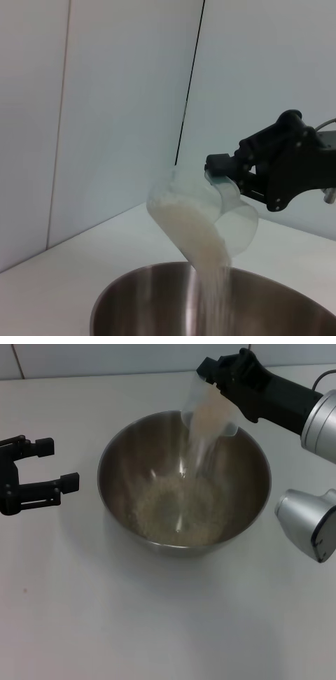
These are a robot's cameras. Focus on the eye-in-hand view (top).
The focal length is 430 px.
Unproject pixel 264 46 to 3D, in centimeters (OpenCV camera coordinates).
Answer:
(18.1, -22.9, 81.6)

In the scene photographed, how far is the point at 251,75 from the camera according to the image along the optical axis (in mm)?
836

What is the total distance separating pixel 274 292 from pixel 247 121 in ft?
1.616

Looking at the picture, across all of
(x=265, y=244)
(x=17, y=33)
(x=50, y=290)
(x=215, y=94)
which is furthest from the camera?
(x=215, y=94)

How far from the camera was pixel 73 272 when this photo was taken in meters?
0.557

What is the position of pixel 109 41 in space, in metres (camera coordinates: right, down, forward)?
(-0.083, -0.179, 0.604)

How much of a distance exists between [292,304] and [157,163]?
494mm

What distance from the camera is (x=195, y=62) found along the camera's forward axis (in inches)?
34.67

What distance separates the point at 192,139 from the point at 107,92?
32.2 centimetres

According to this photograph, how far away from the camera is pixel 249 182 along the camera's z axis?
0.421 m

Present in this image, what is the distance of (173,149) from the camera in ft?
2.990

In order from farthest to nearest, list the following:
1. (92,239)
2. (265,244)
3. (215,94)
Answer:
(215,94), (265,244), (92,239)

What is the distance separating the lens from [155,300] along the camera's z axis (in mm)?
408

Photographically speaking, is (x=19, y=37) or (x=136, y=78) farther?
(x=136, y=78)

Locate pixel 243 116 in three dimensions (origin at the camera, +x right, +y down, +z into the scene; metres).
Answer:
(0.150, -0.103, 0.857)

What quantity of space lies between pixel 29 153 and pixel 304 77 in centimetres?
52.2

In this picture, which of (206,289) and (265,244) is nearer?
(206,289)

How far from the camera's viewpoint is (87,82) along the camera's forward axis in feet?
1.907

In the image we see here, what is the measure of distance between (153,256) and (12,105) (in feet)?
0.986

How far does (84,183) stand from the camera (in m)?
0.641

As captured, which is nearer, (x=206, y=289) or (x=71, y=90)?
(x=206, y=289)

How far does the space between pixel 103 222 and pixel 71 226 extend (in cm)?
8.8

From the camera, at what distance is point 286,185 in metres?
0.399
